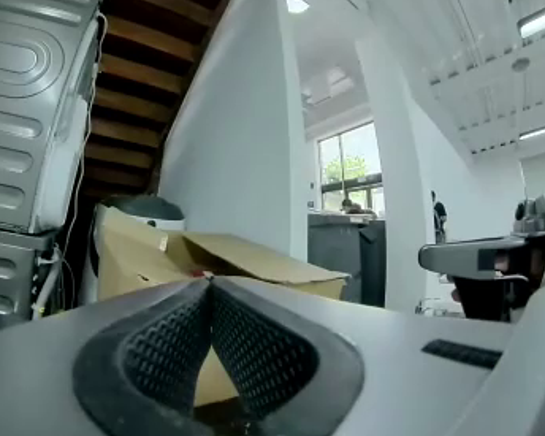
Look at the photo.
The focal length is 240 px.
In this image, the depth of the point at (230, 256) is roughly 71 centimeters.
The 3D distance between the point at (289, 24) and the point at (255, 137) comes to 66 centimeters.
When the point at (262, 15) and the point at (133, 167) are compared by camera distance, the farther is the point at (133, 167).
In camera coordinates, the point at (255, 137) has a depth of 110 centimeters.
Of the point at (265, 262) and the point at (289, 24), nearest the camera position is the point at (265, 262).
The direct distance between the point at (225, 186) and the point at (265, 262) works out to 67 centimeters.
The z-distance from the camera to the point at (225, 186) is 127 centimeters.
